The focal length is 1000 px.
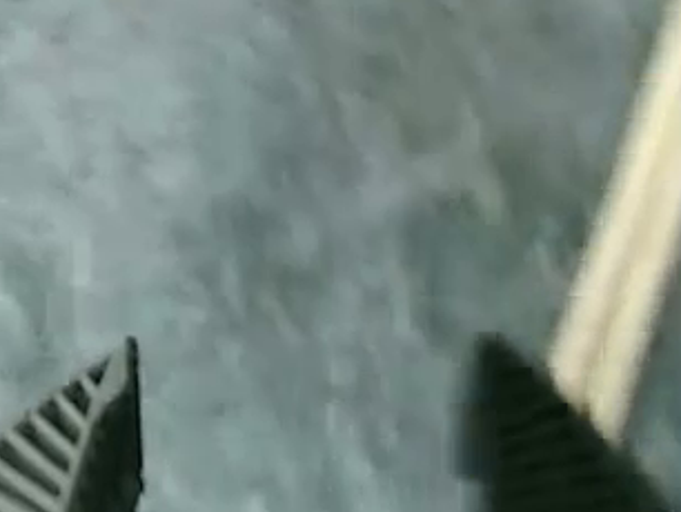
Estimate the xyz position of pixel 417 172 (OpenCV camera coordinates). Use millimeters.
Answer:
(13, -14, 166)

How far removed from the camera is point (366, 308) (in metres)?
0.166

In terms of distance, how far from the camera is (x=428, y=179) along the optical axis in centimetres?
16.5

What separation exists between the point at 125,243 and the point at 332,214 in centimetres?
3.7

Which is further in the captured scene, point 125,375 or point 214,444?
point 214,444

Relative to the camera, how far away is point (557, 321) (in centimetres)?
16.0

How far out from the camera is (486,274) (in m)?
0.163

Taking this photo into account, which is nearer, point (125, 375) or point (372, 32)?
point (125, 375)

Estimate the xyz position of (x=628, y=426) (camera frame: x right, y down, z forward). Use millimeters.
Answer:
(43, 25, 159)

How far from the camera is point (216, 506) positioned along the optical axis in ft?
0.555

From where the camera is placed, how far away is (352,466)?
0.538 ft

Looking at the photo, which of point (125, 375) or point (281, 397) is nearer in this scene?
point (125, 375)

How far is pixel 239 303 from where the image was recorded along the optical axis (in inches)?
6.69

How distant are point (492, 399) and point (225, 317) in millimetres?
67

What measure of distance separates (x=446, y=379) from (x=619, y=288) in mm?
30

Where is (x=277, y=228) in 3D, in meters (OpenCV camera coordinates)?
(-0.011, -0.005, 0.169)

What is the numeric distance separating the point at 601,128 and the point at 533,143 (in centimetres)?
1.0

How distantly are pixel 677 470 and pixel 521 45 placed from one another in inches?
2.71

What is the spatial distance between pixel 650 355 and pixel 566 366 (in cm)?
1.2

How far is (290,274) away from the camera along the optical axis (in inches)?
6.64

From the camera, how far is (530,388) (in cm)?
11.5
